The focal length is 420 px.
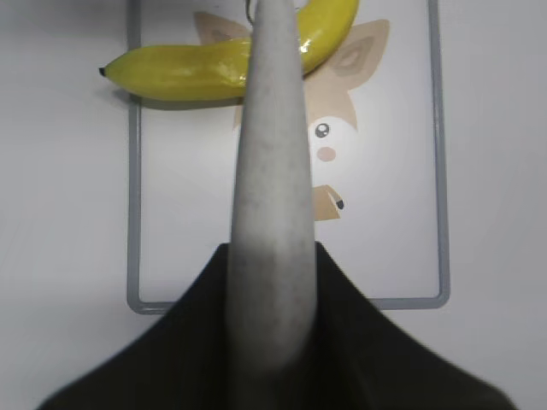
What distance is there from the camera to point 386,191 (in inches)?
11.69

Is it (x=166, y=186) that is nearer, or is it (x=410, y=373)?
(x=410, y=373)

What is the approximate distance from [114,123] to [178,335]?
0.243 meters

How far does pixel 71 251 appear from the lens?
28.2 cm

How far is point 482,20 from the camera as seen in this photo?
12.22 inches

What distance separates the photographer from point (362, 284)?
0.291m

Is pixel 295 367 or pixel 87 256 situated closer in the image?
pixel 295 367

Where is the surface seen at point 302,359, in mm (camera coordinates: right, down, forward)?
(5, 34, 84)

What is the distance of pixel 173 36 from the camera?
0.293 meters

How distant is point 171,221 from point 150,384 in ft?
0.755

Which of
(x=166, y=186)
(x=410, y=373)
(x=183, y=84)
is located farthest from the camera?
(x=166, y=186)

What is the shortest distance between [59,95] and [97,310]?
147 millimetres

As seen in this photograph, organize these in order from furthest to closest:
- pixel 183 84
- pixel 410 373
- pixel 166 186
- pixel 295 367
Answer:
1. pixel 166 186
2. pixel 183 84
3. pixel 295 367
4. pixel 410 373

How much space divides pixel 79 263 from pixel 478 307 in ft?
0.907

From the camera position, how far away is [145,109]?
0.946ft

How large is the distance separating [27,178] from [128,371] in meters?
0.263

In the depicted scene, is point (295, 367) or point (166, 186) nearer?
point (295, 367)

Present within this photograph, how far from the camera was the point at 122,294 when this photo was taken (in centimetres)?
28.3

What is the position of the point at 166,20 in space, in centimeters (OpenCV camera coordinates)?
(-7.6, -11.8, 29.3)

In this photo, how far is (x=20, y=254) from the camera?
0.915 ft

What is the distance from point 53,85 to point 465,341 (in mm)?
335

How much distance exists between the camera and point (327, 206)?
0.961ft

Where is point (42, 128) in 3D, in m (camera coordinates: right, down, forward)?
(-0.157, -0.041, 0.285)
